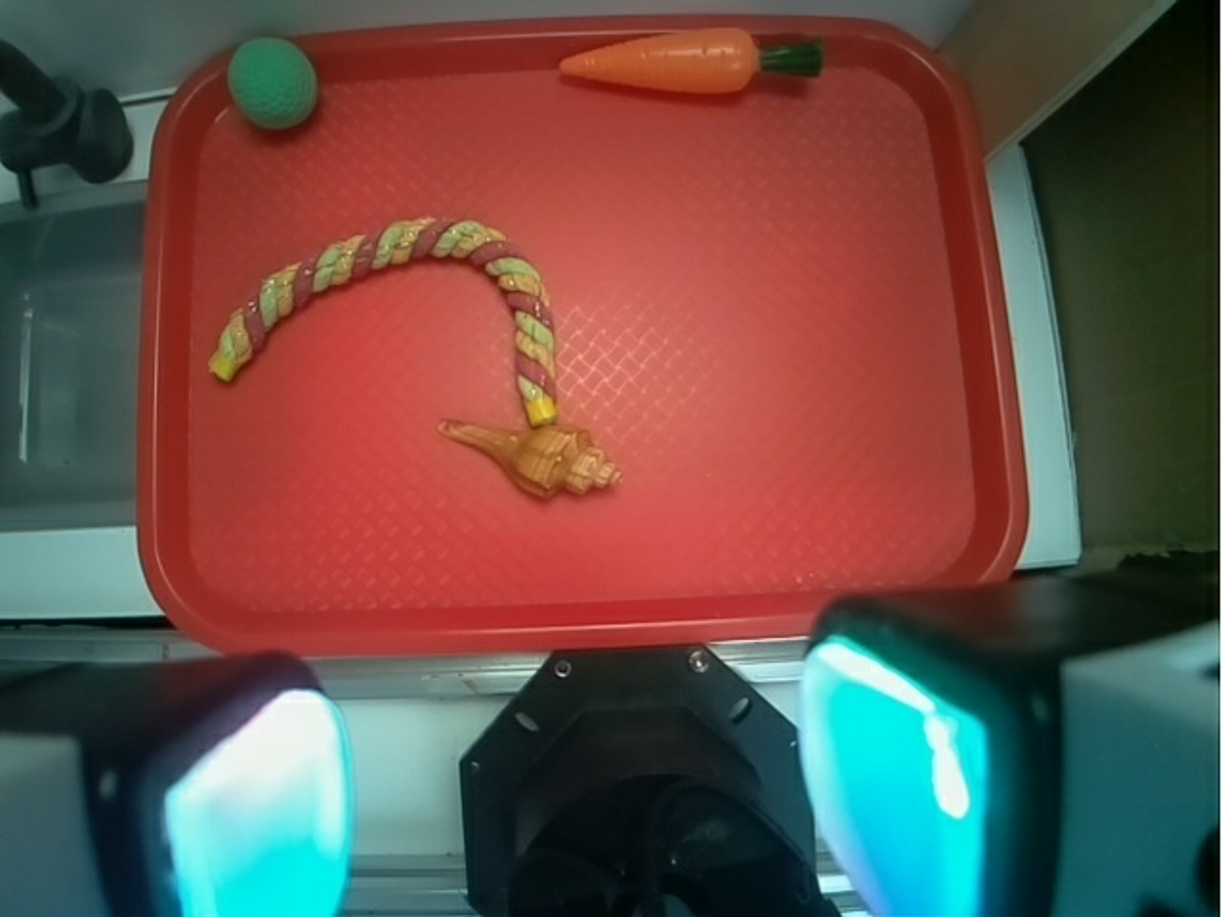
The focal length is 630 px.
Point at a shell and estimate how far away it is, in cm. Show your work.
Pixel: (548, 459)
Endpoints: (527, 491), (530, 430)
Apparent size = √((530 − 527)² + (491 − 430)²) = 61 px
Physical size ≈ 2.7 cm
Distance = focal length × physical size / apparent size = 630 × 2.7 / 61 = 27.9 cm
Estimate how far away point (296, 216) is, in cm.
29.6
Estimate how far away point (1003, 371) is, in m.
0.286
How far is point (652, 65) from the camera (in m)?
0.293
